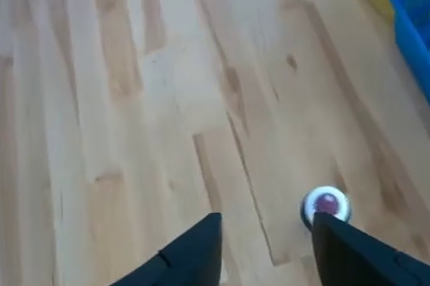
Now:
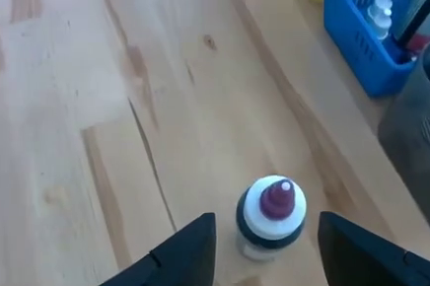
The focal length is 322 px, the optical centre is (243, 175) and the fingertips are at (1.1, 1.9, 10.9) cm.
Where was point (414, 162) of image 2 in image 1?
out of view
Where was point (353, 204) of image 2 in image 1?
[406, 204]
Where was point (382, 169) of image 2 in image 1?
out of view
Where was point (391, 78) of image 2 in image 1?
out of view
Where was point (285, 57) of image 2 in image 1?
[356, 73]
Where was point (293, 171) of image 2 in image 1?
[355, 173]
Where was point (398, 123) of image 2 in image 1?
out of view
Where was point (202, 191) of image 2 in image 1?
[281, 186]
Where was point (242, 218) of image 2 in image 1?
[303, 211]
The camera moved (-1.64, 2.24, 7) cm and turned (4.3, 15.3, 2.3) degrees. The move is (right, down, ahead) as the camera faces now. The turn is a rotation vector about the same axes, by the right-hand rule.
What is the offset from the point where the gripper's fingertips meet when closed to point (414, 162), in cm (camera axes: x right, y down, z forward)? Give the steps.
In image 1: out of view, so can't triangulate
Depth by eye ≈ 22.5 cm
Right of the camera ≈ 12.1 cm
Down from the camera ≈ -0.9 cm
Offset = (right, down, depth) − fingertips = (12.1, -0.9, 22.5) − (1.1, 1.9, 10.9) = (11.0, -2.8, 11.6) cm
Is that point where the fingertips would close? no
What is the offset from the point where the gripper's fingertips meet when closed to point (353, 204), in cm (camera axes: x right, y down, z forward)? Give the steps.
In image 1: (406, 204)
Lens distortion: small
Without the rotation = (406, 204) rotated by (-4.3, -15.3, -2.3) degrees = (311, 221)
Parallax in x = 311 − 353 = -42 px
Pixels from centre = 311 − 243 = 68 px
Depth = (focal length × move right − pixels from centre × move ahead) / parallax = (322 × (-1.64) − 68 × 7) / (-42) = (-528.08 − 476) / (-42) = -1004.08 / (-42) = 23.9 cm
Right of the camera = (x − centre x) × depth / focal length = (353 − 243) × 23.9 / 322 = 8.2 cm
Down from the camera = (y − centre y) × depth / focal length = (204 − 175) × 23.9 / 322 = 2.2 cm
Offset = (right, down, depth) − fingertips = (8.2, 2.2, 23.9) − (1.1, 1.9, 10.9) = (7.1, 0.3, 13.0) cm
Is that point where the fingertips would close? no
